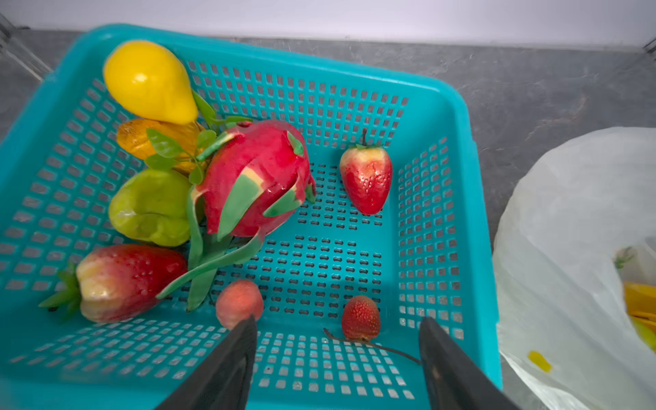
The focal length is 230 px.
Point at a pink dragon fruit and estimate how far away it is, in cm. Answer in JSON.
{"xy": [258, 182], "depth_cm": 18.2}
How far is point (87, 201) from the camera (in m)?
0.20
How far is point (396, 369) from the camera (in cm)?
18.3
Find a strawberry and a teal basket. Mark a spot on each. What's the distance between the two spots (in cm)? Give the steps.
Strawberry: pixel (365, 163), depth ≈ 25.0 cm
Teal basket: pixel (411, 257), depth ≈ 23.9 cm
Gap across the image ≈ 10.3 cm
Depth gap = 25.0 - 23.9 = 1.1 cm
Distance = √(gap across the image² + depth gap²) = √(10.3² + 1.1²) = 10.4 cm
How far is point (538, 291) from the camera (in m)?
0.15
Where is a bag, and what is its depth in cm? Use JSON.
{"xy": [582, 204], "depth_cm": 15.3}
